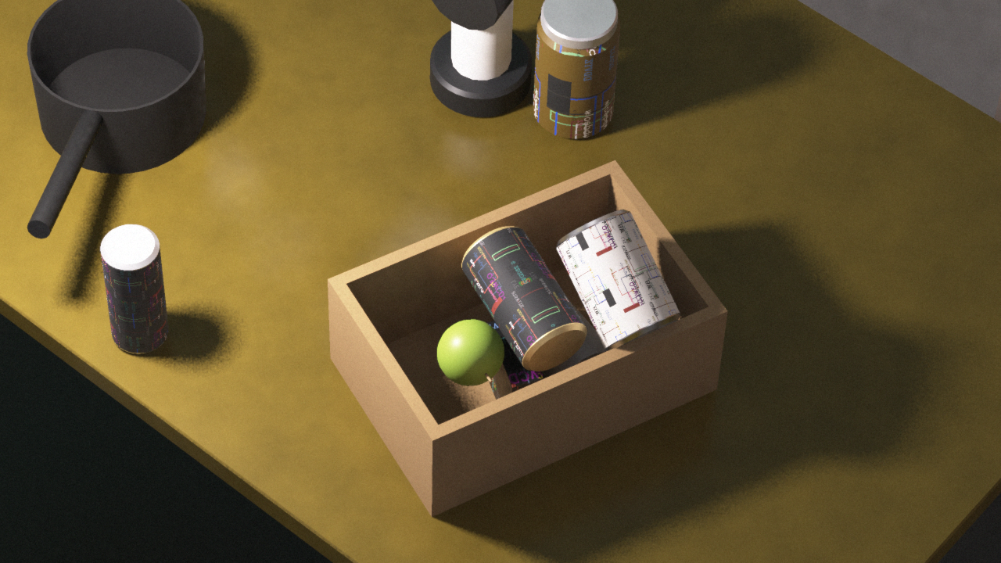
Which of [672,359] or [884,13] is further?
[884,13]

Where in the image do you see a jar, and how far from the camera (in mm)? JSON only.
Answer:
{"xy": [575, 66], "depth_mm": 2846}

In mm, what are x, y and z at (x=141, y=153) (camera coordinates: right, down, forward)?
(-347, -124, 2877)

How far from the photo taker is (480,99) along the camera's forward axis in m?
2.926

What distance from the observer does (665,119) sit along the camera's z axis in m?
2.956

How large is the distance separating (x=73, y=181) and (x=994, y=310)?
876mm

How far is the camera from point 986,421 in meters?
2.739

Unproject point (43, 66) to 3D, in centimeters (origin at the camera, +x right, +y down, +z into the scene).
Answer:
(-45.1, -21.2, 292.7)

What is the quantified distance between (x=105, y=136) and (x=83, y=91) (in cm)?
12.1

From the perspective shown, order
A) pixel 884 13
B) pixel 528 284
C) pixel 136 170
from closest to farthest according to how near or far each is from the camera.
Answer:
1. pixel 528 284
2. pixel 136 170
3. pixel 884 13

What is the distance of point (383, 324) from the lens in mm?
2746

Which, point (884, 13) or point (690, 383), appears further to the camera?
point (884, 13)

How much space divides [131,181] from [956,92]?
1493 mm

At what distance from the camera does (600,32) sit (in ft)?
9.275

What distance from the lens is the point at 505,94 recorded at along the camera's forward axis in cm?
292.9

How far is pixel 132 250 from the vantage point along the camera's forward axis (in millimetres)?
2668

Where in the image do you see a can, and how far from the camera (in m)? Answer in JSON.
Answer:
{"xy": [617, 279], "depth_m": 2.617}

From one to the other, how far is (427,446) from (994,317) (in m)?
0.588

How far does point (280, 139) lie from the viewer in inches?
115.27
